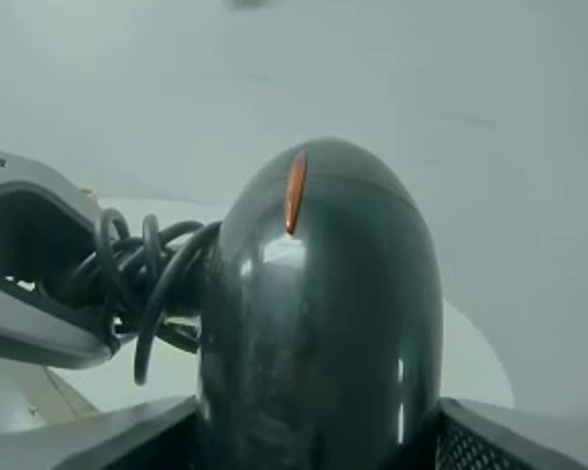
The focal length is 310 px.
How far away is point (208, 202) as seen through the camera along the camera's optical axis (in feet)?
2.663

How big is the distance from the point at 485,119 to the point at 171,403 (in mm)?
600

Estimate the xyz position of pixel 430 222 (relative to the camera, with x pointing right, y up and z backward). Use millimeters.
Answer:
(271, 27, -576)

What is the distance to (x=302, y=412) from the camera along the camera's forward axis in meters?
0.077

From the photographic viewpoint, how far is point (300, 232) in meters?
0.097

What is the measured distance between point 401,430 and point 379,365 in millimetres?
23

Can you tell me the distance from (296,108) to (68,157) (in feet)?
3.224

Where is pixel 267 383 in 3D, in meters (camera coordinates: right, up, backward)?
(-0.008, -0.042, -0.081)

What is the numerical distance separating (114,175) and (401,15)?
0.936 metres

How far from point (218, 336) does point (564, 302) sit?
28.05 inches

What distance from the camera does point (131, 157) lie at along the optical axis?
88.9 cm

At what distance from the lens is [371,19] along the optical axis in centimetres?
49.9

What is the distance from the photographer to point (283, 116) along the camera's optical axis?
2.107ft

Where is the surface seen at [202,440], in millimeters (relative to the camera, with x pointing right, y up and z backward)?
(-32, -67, -88)

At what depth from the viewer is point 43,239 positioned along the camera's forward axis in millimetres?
160

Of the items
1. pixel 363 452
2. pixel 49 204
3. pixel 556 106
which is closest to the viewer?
pixel 363 452

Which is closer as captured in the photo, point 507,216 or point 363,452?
point 363,452

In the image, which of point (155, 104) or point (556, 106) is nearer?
point (556, 106)

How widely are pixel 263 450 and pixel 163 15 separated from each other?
36.31 inches

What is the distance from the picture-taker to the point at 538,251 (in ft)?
1.615

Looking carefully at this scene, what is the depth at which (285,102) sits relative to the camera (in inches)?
24.78

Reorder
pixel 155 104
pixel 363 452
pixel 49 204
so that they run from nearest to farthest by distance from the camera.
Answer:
1. pixel 363 452
2. pixel 49 204
3. pixel 155 104

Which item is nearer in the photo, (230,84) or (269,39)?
(269,39)
